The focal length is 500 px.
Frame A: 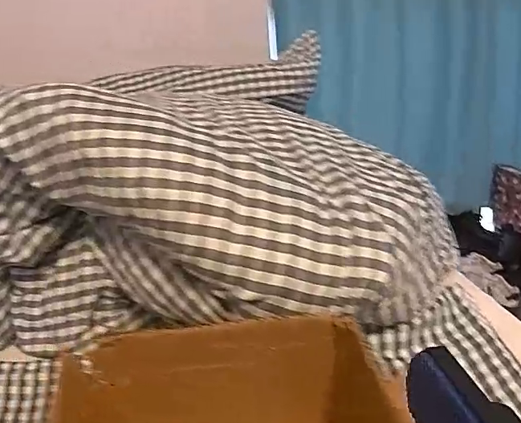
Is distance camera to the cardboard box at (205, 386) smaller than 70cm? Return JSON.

{"value": true}

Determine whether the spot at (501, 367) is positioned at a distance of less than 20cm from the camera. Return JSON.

{"value": false}

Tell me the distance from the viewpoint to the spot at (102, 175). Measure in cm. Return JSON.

{"value_cm": 43.7}

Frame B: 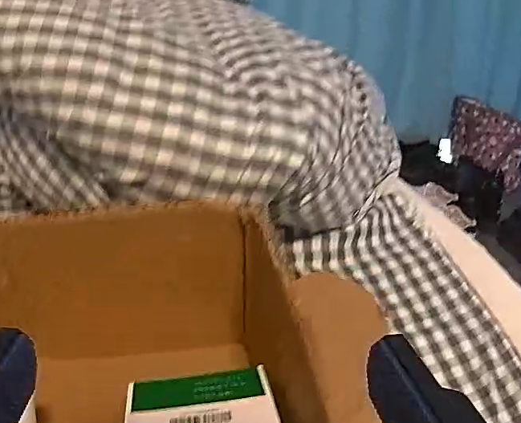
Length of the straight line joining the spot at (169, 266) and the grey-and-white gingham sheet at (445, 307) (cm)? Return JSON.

{"value_cm": 26.2}

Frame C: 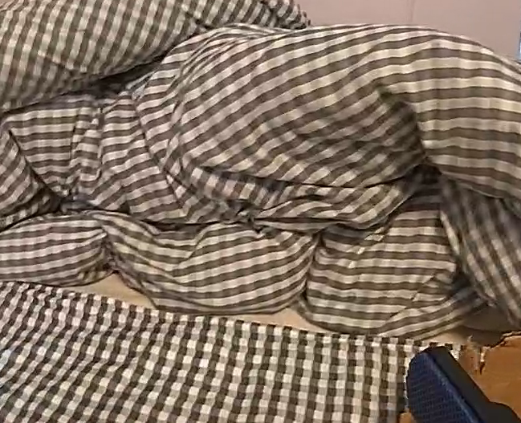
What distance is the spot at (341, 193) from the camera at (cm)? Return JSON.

{"value_cm": 50.4}

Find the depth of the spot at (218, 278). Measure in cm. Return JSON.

{"value_cm": 57.2}

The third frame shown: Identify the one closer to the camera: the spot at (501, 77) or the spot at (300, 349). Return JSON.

{"value": "spot at (501, 77)"}

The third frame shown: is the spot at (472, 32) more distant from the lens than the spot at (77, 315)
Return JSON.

{"value": true}

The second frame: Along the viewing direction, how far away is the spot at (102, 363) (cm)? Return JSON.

{"value_cm": 40.3}

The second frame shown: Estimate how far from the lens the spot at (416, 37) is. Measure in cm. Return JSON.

{"value_cm": 162.2}

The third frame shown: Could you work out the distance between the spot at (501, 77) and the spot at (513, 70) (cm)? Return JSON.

{"value_cm": 2.0}

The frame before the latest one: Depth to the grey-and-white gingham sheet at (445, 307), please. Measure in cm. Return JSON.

{"value_cm": 44.7}

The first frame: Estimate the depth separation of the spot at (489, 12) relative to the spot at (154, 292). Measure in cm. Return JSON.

{"value_cm": 105.9}

